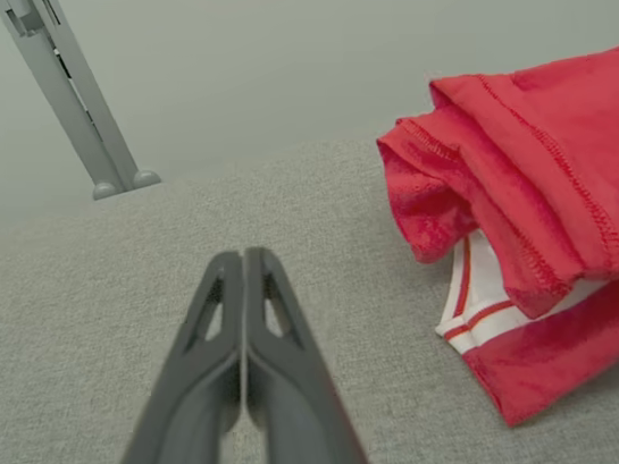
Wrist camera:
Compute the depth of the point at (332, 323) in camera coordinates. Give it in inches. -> Around 10.7 inches.
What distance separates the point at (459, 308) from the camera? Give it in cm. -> About 25.8 centimeters from the camera.
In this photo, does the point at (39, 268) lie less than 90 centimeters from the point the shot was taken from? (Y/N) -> Y.
